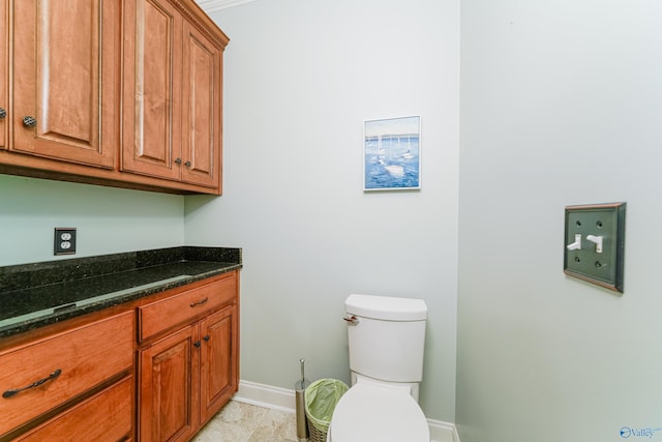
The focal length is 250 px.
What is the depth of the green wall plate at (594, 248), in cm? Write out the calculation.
Edge pixels: (617, 202), (617, 292)
Physical size ≈ 16.5 cm
Apparent size = 292 − 202 = 90 px
Distance from the camera = focal length × physical size / apparent size = 250 × 16.5 / 90 = 45.8 cm
